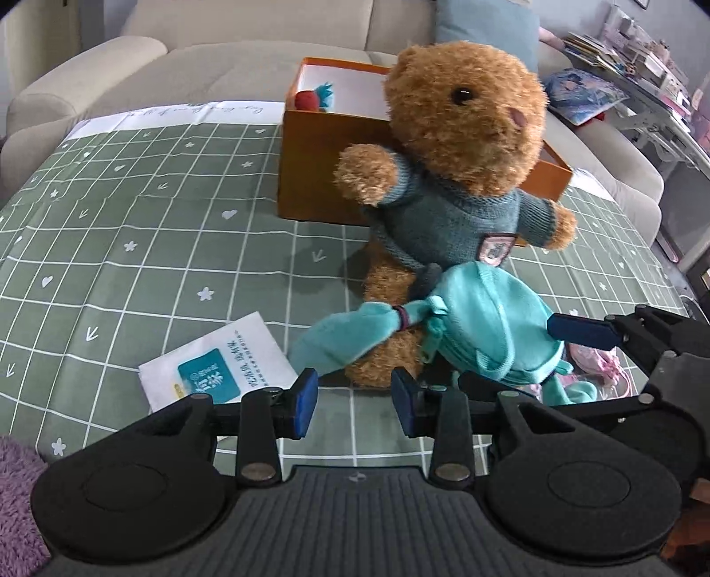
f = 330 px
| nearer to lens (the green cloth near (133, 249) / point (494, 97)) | Point (494, 97). |
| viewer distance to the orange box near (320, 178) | 0.277 m. |
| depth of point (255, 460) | 0.063 m. |
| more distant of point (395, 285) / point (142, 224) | Point (142, 224). |
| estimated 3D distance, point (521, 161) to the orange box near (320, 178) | 0.170 m. |
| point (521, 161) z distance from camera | 0.174 m. |
